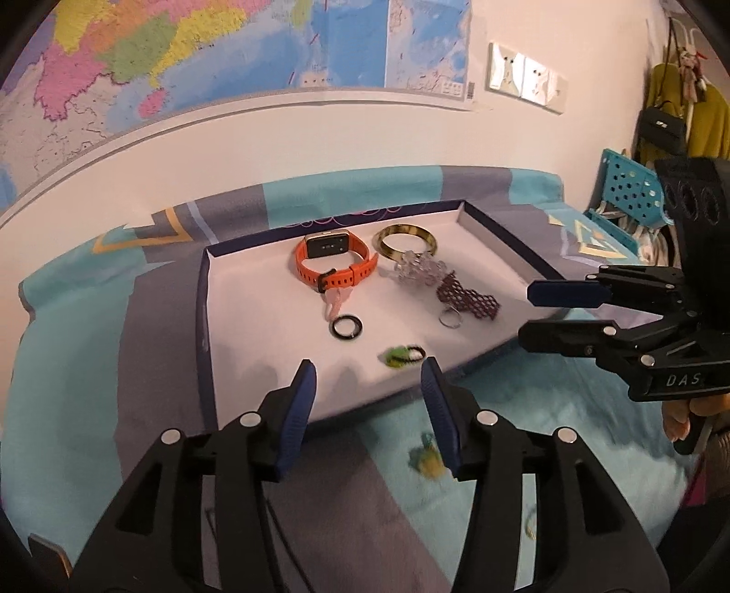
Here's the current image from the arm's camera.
I want to know how far the spot at [133, 371] is from the camera.
Answer:
Depth: 157 millimeters.
Tell me which of the small green-and-yellow trinket seen at [427, 459] and the white-lined tray seen at [228, 319] sits nearer to the lens.
Answer:
The nearer one is the small green-and-yellow trinket.
Estimate the camera's range to the dark purple beaded keychain seen at [466, 299].
Answer:
Approximately 225 millimeters.
What depth would a depth sensor at the camera report for the spot at [509, 163]?
Answer:
It's 444 millimeters away.
Quick one: depth of the spot at [546, 288]?
Answer:
It's roughly 160 millimeters from the lens.
Which of these two is further from the camera: the spot at [198, 406], the spot at [244, 143]?
Answer:
The spot at [244, 143], it's more distant.
